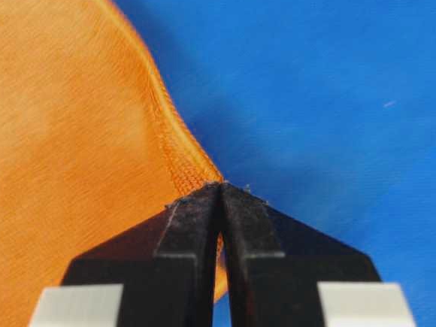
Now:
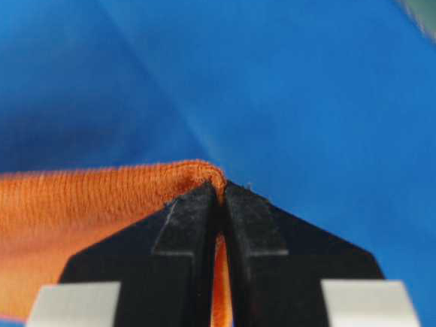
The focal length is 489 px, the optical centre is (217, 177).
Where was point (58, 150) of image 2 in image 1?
out of view
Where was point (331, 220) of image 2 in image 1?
[225, 93]
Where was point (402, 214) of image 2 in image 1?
[317, 69]
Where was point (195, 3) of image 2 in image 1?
out of view
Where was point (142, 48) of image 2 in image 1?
out of view
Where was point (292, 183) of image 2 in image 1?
[170, 55]
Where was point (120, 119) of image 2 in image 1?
out of view
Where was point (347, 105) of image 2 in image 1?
out of view
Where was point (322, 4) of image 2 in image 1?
out of view
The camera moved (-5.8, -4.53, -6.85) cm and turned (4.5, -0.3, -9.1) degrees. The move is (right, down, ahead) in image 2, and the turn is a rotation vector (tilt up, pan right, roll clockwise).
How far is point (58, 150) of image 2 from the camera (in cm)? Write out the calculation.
In image 1: out of view, so can't triangulate
Depth: about 30.9 cm
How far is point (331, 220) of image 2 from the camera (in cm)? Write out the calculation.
In image 1: (225, 93)
Lens distortion: small
With the camera's turn undone = (225, 93) rotated by (-4.5, 0.3, 9.1) degrees = (237, 134)
Parallax in x = 237 - 331 = -94 px
Pixels from centre = 237 - 217 = 20 px
Depth = (focal length * move right - pixels from centre * move ahead) / parallax = (489 * (-5.8) - 20 * (-6.85)) / (-94) = (-2836.2 - (-137)) / (-94) = -2699.2 / (-94) = 28.7 cm
